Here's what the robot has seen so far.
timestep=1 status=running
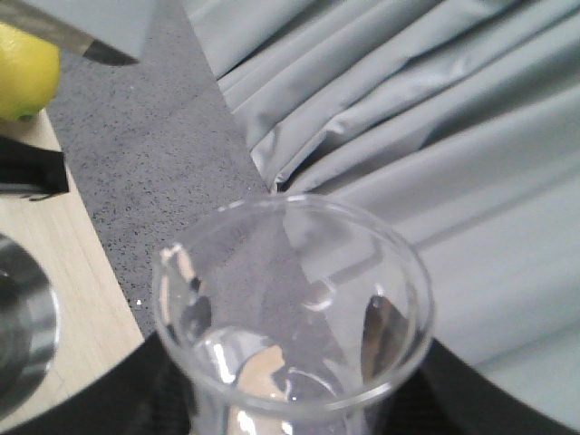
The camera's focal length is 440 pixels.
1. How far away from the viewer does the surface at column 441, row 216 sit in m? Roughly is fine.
0.59
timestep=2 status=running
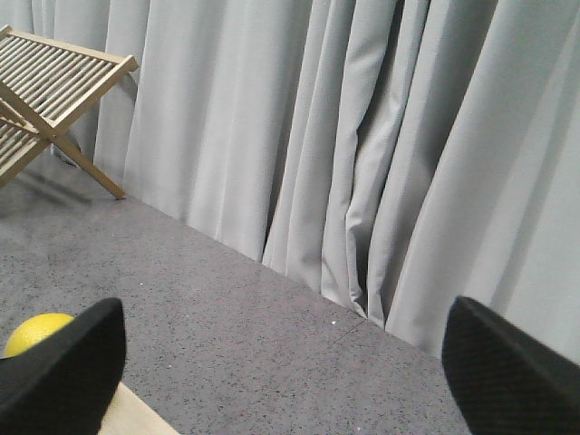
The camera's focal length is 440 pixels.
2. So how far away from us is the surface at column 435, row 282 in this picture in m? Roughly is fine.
0.58
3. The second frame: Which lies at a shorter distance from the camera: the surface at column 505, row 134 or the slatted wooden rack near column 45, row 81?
surface at column 505, row 134
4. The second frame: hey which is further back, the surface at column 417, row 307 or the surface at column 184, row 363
surface at column 417, row 307
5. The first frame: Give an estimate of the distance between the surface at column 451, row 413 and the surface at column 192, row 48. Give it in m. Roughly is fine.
0.66
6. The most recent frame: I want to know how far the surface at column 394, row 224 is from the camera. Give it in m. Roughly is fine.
0.58
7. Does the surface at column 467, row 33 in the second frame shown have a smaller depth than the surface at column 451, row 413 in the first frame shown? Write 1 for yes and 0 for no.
0
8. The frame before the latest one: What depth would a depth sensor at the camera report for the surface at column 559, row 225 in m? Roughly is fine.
0.54
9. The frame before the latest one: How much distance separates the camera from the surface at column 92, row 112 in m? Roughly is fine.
0.41
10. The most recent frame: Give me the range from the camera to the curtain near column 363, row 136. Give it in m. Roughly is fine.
0.59
